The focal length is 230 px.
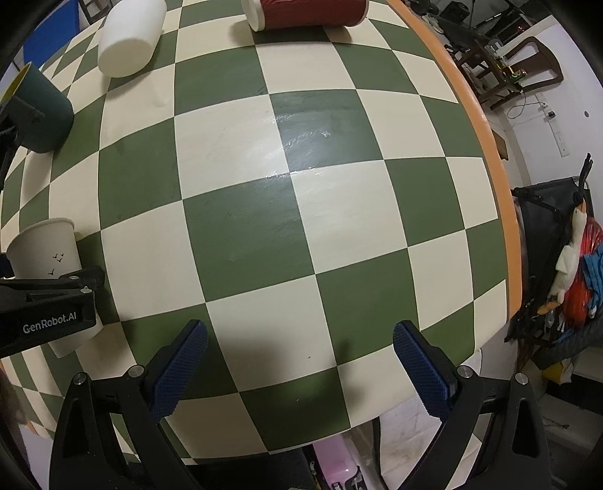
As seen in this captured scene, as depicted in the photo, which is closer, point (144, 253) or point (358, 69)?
point (144, 253)

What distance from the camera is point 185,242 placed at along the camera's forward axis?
0.15m

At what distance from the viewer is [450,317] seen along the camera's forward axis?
0.616ft

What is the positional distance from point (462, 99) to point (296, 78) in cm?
22.5

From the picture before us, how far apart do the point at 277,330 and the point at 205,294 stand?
0.189ft

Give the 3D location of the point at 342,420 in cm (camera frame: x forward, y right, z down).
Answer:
(17.0, 3.9, 14.9)

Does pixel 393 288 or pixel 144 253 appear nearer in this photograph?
pixel 144 253

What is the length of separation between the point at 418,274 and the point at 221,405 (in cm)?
19.9

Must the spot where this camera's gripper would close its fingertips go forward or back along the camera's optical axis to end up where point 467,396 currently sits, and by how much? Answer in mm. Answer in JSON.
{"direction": "back", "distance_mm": 79}

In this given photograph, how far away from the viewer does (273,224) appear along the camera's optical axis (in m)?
0.16

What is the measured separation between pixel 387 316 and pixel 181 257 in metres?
0.17

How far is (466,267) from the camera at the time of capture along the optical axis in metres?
0.19

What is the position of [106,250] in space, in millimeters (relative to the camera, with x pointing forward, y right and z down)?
(139, -155, -5)

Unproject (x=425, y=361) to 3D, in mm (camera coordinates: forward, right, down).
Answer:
(75, 50, 42)

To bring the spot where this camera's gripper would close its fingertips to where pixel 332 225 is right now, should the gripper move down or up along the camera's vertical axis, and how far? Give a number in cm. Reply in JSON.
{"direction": "up", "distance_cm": 5.8}

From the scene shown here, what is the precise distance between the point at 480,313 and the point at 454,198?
132 mm

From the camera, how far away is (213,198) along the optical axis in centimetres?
15.4

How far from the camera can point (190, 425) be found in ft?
0.49

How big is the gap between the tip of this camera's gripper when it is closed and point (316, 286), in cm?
4.1

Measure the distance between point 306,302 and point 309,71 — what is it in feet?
0.67

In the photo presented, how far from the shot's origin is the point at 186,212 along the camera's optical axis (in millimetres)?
151

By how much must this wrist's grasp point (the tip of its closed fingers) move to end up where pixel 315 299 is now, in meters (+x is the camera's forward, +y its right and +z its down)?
(0.037, 0.010, -0.005)

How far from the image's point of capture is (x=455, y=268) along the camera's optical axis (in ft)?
0.62

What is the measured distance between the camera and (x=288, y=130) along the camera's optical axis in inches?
6.40
